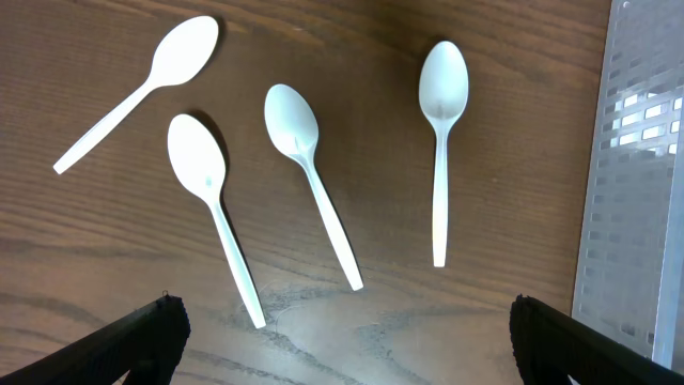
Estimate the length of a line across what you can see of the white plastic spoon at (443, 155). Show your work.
Physical size ≈ 16.9 cm
Endpoints: (443, 42), (443, 266)
Size in the image = 266 − 42 = 224 px
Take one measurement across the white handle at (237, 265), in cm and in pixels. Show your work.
Physical size ≈ 10.0 cm
Endpoints: (213, 204), (262, 327)
Size in the image = √((262 − 213)² + (327 − 204)²) = 132 px
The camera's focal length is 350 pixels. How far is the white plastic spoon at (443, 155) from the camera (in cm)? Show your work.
Distance = focal length × physical size / size in the image = 350 × 16.9 / 224 = 26.4 cm
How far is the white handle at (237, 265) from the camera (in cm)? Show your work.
Distance = focal length × physical size / size in the image = 350 × 10.0 / 132 = 26.5 cm
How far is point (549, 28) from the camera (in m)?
0.275
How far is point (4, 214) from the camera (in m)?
0.264
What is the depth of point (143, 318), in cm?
7.8
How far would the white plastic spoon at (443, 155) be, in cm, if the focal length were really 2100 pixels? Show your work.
Distance = focal length × physical size / size in the image = 2100 × 16.9 / 224 = 158.4 cm
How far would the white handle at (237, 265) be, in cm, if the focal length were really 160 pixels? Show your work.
Distance = focal length × physical size / size in the image = 160 × 10.0 / 132 = 12.1 cm
